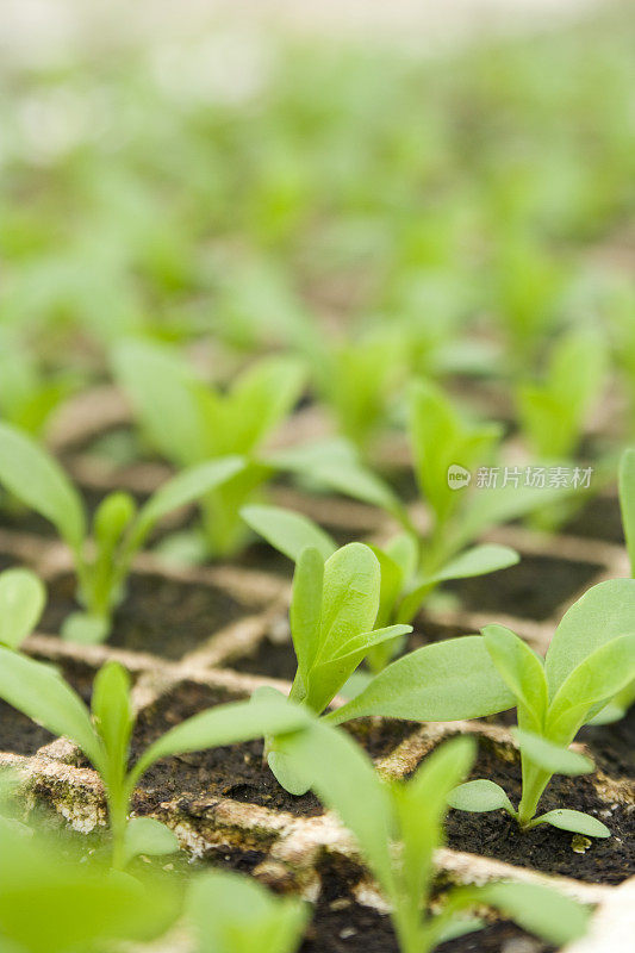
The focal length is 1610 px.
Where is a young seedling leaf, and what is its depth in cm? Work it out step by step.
Pixel: (434, 685)
Edge pixels: (327, 716), (496, 673)
Apparent span = √((496 − 327)² + (716 − 673)²) = 174 px
Real span ≈ 2.8 cm
Distance from the camera = focal length × real span ÷ apparent span = 1610 × 2.8 ÷ 174 = 25.9 cm
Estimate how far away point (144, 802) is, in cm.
26.3
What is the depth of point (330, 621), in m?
0.260
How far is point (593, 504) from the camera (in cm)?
37.9
